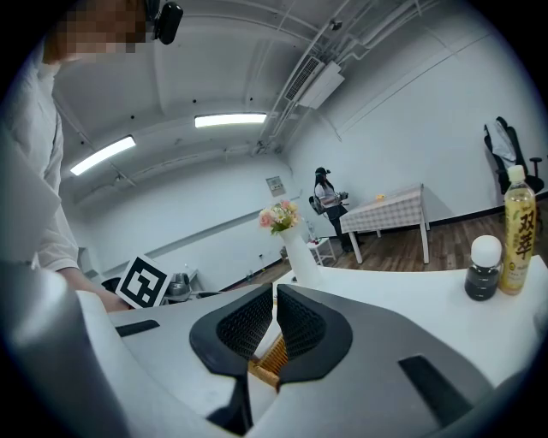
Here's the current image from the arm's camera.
Estimate how far from the lens point <197, 272> is.
about 2.37 meters
Is point <241, 147> more distant from the camera than 2 meters?
yes
Looking at this photo, what's the depth of point <258, 242>?
about 3.03 meters
Could you estimate how far point <275, 100> is from the camera?
about 2.10 meters
